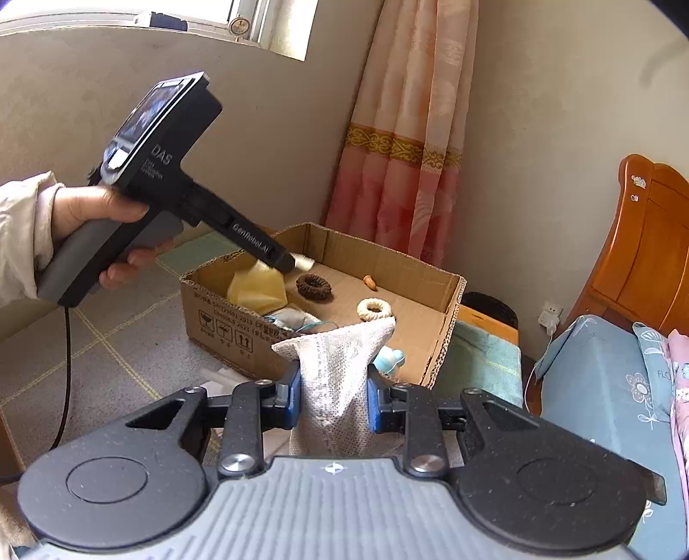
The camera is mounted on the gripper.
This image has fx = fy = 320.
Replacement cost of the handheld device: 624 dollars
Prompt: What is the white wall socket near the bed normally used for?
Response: It is used to supply electricity to devices that are plugged into it.

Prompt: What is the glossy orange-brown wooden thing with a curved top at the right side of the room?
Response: A bed's headboard

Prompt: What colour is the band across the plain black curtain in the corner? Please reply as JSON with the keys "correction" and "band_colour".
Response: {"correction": "The curtain is not black; it is pink and peach.", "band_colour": "gold"}

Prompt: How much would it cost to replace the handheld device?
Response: 624 dollars

Prompt: Let me know whether the spot at pixel x=147, y=234 is farther from the camera than 43 cm. Return a boolean.
Response: false

Prompt: Check whether the spot at pixel x=141, y=200 lies at a greater depth than the box seen at x=445, y=335. Return a boolean.
Response: false

